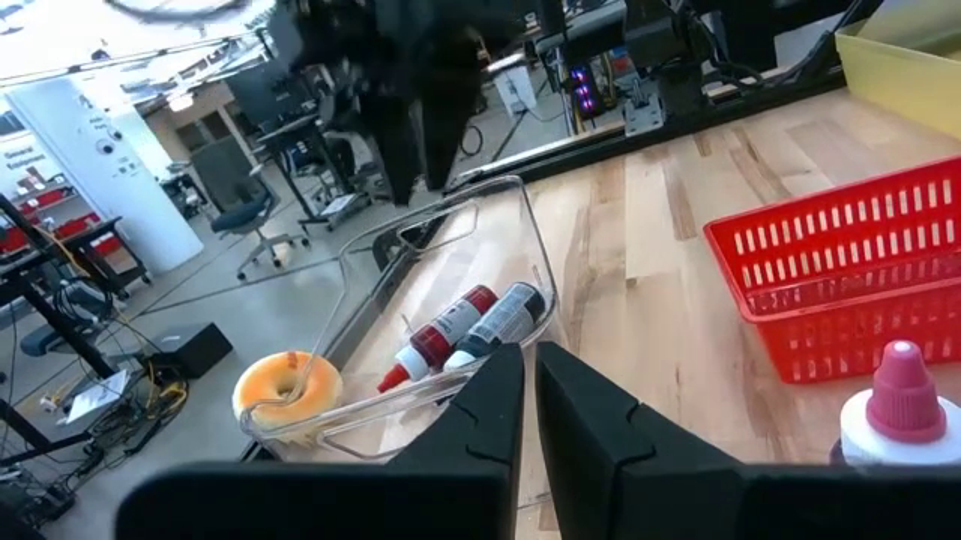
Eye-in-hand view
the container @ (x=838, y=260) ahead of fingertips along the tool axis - 20 cm
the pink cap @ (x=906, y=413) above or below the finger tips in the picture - below
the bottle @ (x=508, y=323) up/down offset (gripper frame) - 10 cm down
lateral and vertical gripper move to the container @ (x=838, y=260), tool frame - 22 cm to the right, 4 cm down
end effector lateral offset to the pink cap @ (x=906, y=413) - 10 cm to the right
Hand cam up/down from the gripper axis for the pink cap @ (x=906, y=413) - down
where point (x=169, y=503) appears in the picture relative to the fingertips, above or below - below
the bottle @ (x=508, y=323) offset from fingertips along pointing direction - 23 cm
